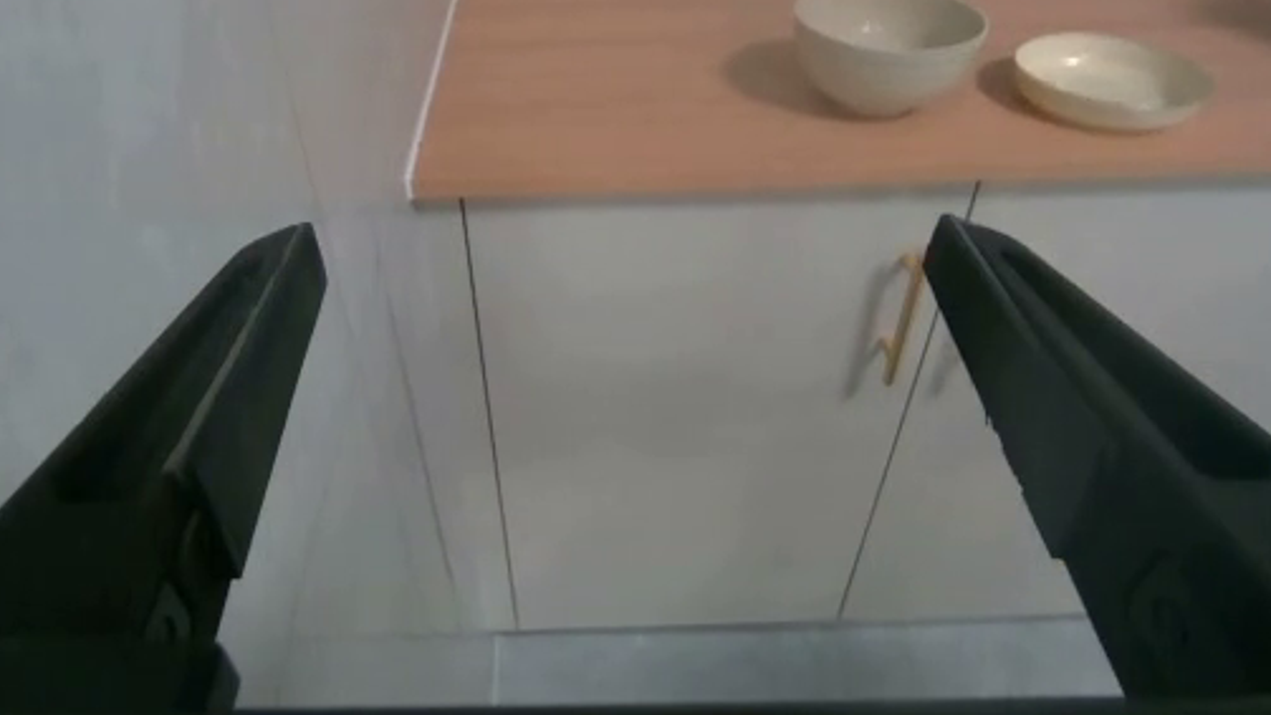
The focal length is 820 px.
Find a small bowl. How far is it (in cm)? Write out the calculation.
Location: (900, 61)
Endpoints: (797, 50), (976, 50)
Apparent size = 976 - 797 = 179 px
True size: about 12.5 cm
Depth = focal length * true size / apparent size = 820 * 12.5 / 179 = 57.3 cm
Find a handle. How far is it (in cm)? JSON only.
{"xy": [893, 344], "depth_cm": 68.8}
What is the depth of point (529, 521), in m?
0.852
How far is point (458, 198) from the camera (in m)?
0.588
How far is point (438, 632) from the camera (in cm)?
67.9
